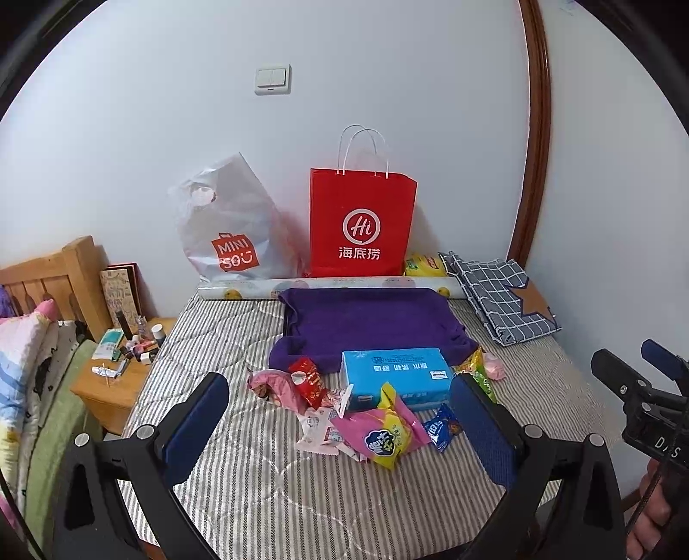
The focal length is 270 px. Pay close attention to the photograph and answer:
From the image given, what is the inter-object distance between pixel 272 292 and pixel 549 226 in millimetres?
826

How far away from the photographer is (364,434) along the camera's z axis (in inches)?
10.38

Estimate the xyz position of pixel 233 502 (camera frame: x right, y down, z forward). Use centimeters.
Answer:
(-12.2, 23.2, 21.8)

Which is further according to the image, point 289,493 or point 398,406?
point 398,406

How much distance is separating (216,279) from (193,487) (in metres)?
0.45

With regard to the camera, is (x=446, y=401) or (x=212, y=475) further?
(x=446, y=401)

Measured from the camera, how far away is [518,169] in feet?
2.07

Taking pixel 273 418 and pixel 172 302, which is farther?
pixel 172 302

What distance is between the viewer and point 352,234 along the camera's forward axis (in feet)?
1.91

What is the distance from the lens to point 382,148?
0.59m

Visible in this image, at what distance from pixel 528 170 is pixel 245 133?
0.84m

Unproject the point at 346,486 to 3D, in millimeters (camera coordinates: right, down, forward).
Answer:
(7, 220, 254)

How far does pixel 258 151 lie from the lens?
0.56 metres

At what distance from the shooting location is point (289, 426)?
323 mm

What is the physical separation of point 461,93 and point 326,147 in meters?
0.43

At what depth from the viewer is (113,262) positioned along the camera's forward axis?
2.116ft

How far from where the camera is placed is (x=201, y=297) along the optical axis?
1.793ft

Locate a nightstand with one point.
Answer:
(116,384)
